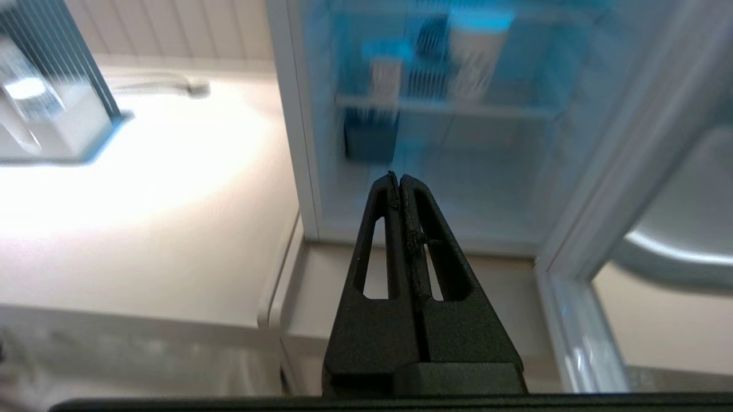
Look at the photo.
The range from the camera to the dark box near 371,137 is 59.7 cm.
The camera depth at pixel 512,201 is 57.8 cm.
The distance between the lens and pixel 523,74 is 55.4 cm.
